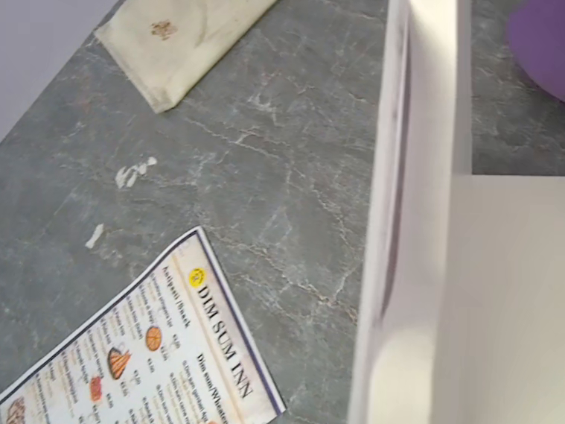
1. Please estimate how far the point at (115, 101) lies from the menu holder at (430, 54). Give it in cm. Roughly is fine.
42
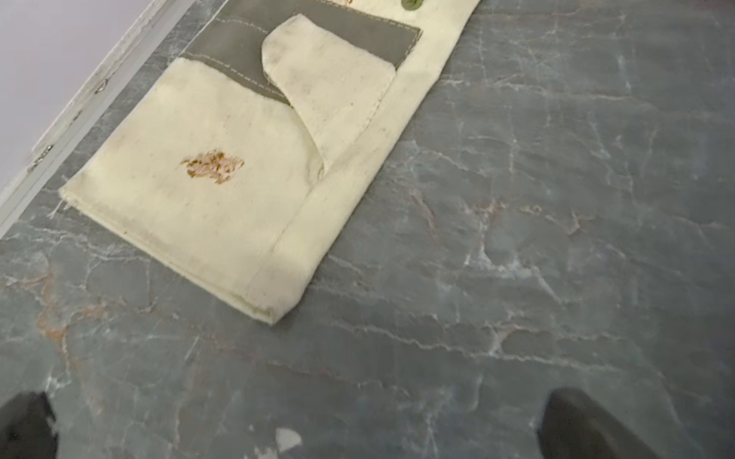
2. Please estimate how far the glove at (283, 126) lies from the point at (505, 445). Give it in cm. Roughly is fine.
15
